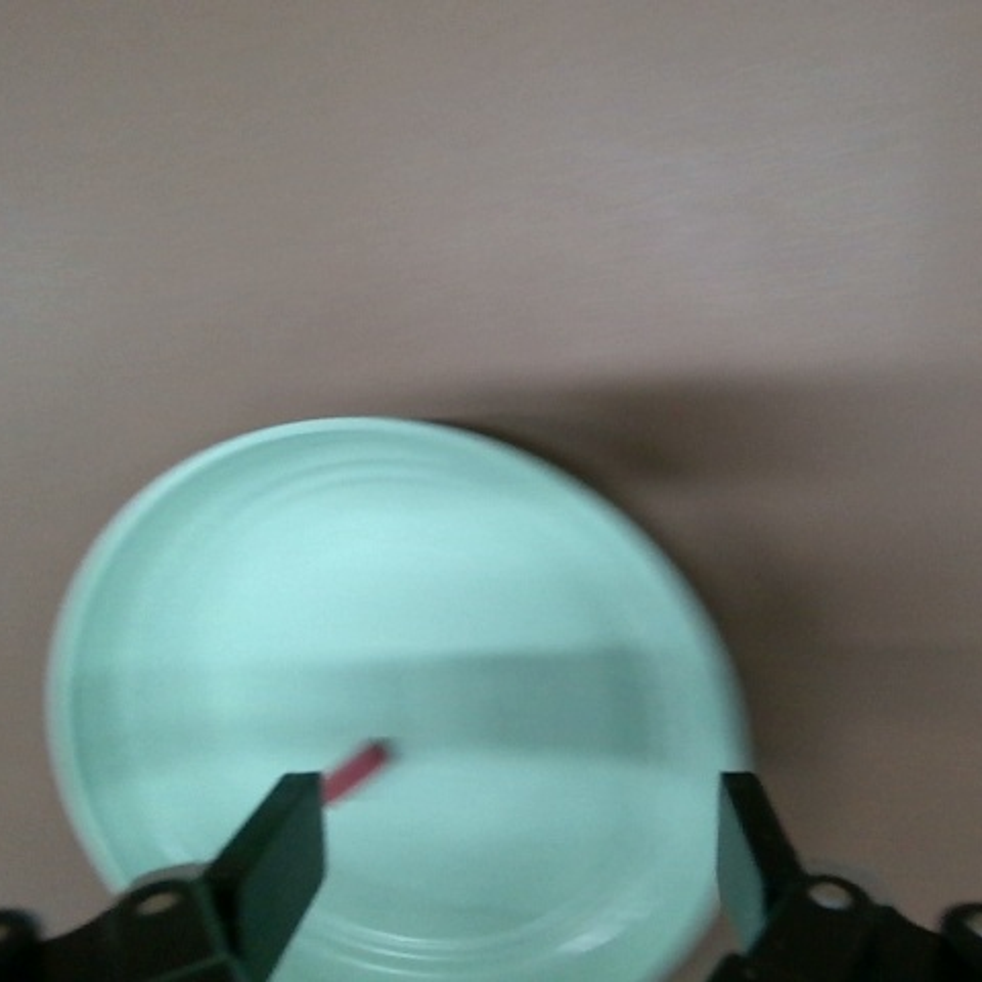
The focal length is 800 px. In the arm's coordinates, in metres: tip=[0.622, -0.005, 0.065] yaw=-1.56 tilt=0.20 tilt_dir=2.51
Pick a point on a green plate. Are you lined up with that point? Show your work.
Green plate: pixel (330, 584)
Where the gripper would land: (564, 656)
Error right in the image ≈ -0.069 m
Error up in the image ≈ 0.020 m
Image right, in the arm's axes = (cos(yaw), sin(yaw)) = (cos(-1.56), sin(-1.56)) = (0.011, -1.000)
Image up, in the arm's axes = (-sin(yaw), cos(yaw)) = (1.000, 0.011)
Move = error right × image right + error up × image up = -0.069 × (0.011, -1.000) + 0.020 × (1.000, 0.011) = (0.019, 0.069) m
Target = tip + move = (0.622, -0.005) + (0.019, 0.069) = (0.641, 0.064) m
Length of the move = √(0.019² + 0.069²) = 0.072 m
Lined up (within 0.02 m)? 0.072 ≥ 0.02, so no
